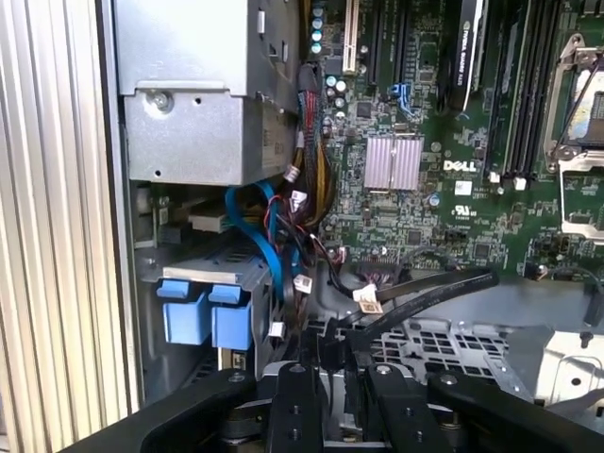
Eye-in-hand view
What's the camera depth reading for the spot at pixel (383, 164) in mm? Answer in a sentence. Its depth is about 309 millimeters.
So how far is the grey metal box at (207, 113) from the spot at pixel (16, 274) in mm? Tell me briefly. About 381 millimeters apart.
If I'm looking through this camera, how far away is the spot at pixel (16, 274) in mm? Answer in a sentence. I'd estimate 420 millimeters.
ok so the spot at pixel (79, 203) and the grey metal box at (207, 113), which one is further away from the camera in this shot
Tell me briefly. Looks like the spot at pixel (79, 203).
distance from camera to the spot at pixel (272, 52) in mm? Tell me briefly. 220 millimeters from the camera.
